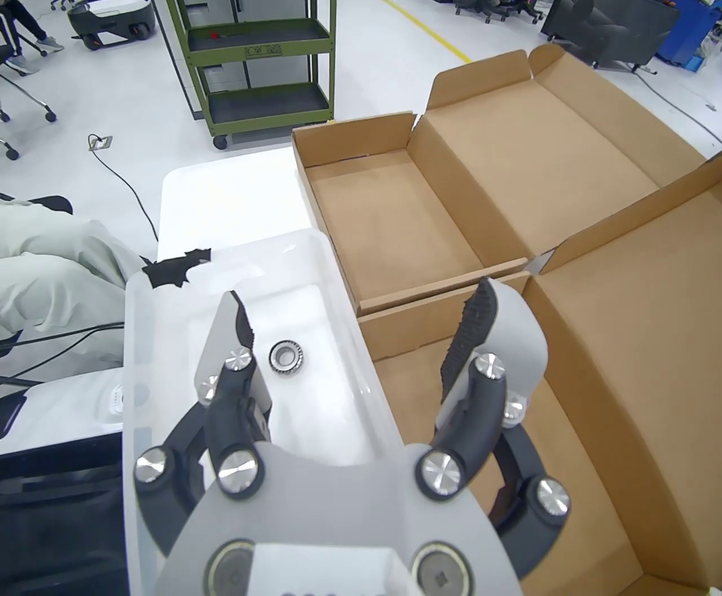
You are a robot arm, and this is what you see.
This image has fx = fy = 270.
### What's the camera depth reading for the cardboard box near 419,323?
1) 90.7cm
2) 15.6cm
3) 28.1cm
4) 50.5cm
3

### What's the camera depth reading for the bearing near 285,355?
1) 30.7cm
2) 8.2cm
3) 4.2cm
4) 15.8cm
1

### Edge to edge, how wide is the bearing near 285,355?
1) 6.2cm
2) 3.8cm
2

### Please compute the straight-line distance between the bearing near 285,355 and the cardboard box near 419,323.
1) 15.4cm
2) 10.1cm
1

